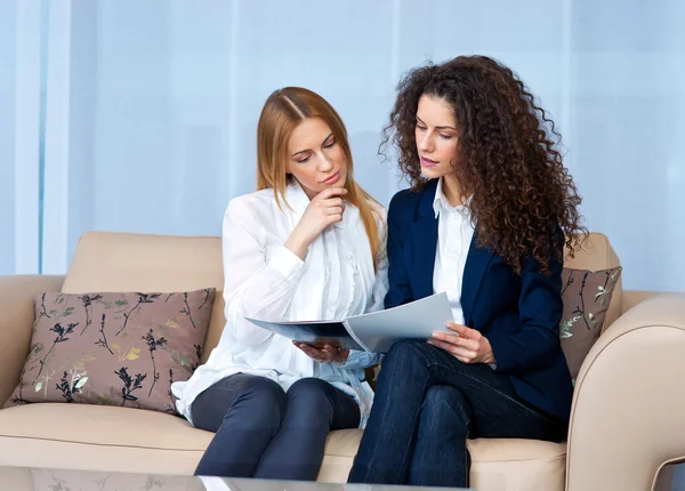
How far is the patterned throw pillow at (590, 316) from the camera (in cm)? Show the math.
Opposite edges: (611, 267), (573, 380)
Real size ≈ 28.1 cm
Size in pixels = √((611 - 573)² + (380 - 267)²) = 119 px
Focal length ≈ 2250 px
Depth = focal length · real size / size in pixels = 2250 · 28.1 / 119 = 531.3 cm
